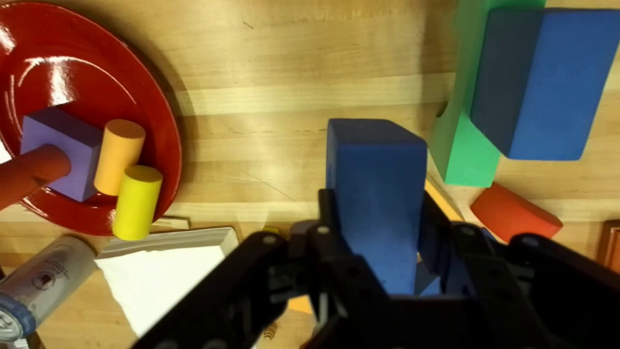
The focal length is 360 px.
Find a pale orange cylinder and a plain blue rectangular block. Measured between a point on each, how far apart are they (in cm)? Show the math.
Pale orange cylinder: pixel (120, 158), depth: about 36.1 cm
Plain blue rectangular block: pixel (556, 92), depth: about 17.4 cm
Offset in the image plane: about 31.5 cm
Depth offset = 36.1 - 17.4 = 18.7 cm
Distance = sqrt(offset in the image plane^2 + depth offset^2) = sqrt(31.5^2 + 18.7^2) = 36.6 cm
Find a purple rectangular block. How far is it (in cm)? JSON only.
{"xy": [80, 160], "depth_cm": 36.8}
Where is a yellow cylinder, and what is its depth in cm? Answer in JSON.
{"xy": [137, 203], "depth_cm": 36.4}
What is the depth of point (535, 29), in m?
0.168
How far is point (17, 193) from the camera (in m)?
0.321
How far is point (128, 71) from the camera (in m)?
0.346
